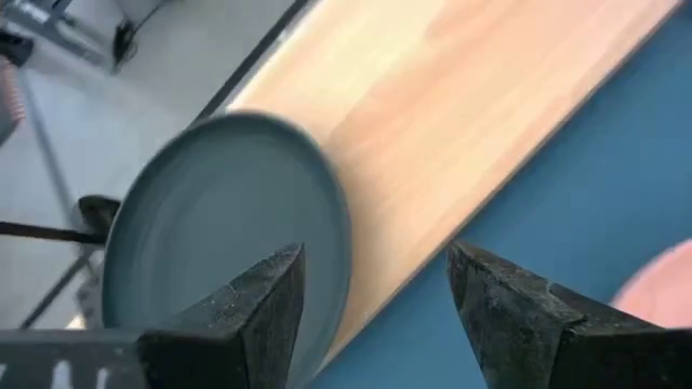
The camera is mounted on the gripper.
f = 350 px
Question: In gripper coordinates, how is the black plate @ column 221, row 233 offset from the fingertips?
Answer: left by 0.098 m, then down by 0.050 m, then forward by 0.120 m

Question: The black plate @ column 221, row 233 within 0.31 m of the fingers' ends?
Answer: yep

